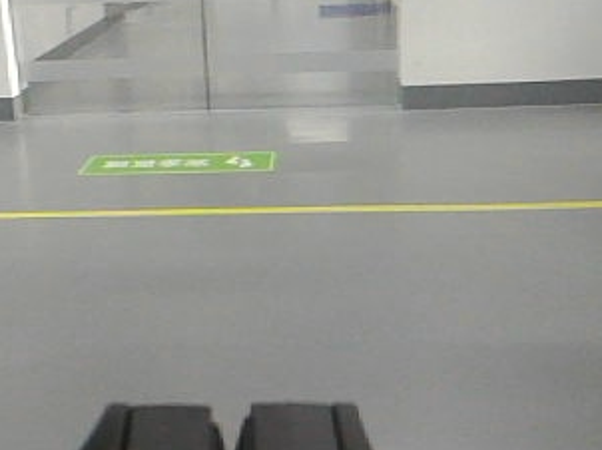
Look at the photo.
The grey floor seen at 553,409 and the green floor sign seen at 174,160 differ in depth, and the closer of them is the grey floor.
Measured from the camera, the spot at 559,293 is two hundred forty-eight centimetres away.
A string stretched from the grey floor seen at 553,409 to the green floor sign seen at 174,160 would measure two hundred ten centimetres.
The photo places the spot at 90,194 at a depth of three hundred thirty-five centimetres.
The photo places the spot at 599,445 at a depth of one hundred eighty-five centimetres.
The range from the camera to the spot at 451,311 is two hundred thirty-nine centimetres.
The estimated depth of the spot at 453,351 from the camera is two hundred twenty centimetres.
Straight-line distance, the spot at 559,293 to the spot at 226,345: eighty-four centimetres.
